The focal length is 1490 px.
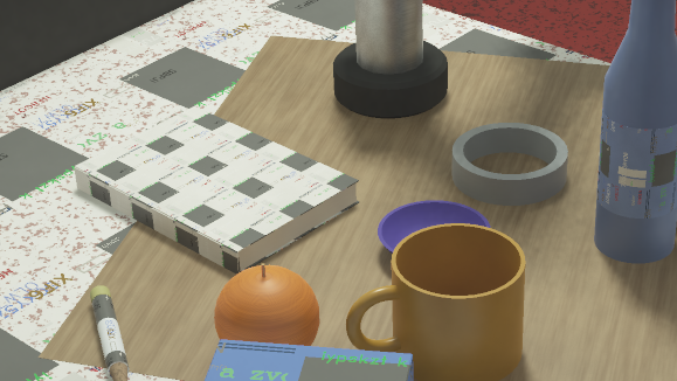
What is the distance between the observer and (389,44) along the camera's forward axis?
1.310 metres

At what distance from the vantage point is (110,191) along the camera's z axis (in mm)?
1210

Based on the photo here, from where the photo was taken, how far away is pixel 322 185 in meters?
1.195

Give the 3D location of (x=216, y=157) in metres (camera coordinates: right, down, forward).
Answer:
(-0.101, -0.028, 1.239)

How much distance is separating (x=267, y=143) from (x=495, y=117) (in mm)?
210

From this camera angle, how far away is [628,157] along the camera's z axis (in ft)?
3.539

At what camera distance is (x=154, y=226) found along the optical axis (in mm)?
1184

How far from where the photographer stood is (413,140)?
1.293m

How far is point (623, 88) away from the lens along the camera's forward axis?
1.057 meters

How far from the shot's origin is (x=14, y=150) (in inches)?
51.43

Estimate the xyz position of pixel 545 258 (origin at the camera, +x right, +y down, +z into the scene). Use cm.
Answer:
(15.6, 5.2, 113.3)

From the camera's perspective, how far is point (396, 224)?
45.62 inches

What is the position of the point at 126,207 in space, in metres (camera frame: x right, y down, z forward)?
(-0.171, 0.014, 1.203)
